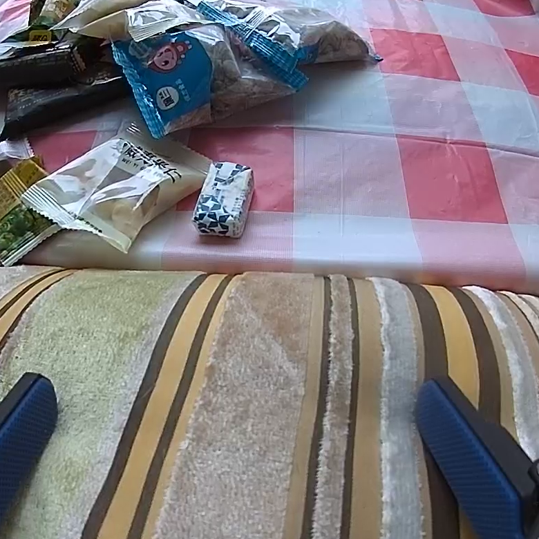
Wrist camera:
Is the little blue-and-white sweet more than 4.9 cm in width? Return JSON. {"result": false}
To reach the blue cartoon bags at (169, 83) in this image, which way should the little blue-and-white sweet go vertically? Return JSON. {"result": "up"}
